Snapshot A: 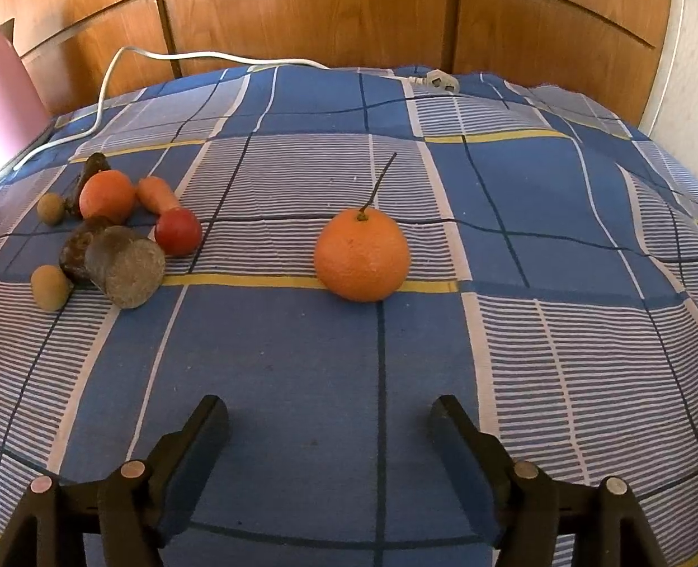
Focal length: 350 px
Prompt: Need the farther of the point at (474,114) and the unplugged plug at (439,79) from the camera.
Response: My answer is the unplugged plug at (439,79).

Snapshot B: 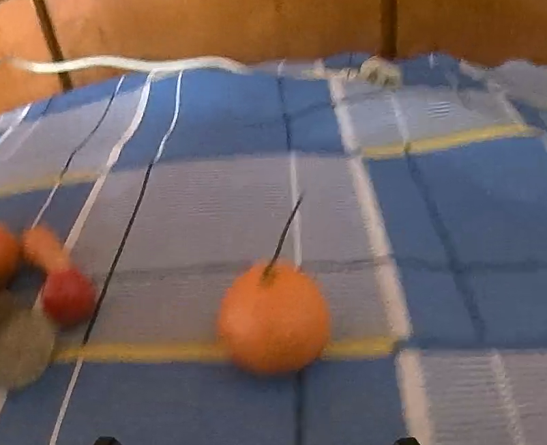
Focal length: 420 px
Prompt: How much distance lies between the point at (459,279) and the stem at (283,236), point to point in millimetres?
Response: That's roughly 88 mm.

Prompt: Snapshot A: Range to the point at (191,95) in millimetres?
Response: Close to 334 mm.

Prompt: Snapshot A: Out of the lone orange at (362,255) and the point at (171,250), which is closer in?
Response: The lone orange at (362,255) is the nearer one.

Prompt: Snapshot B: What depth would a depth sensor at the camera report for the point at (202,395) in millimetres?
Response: It's roughly 142 mm from the lens.

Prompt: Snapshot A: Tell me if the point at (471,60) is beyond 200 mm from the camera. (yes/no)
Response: yes

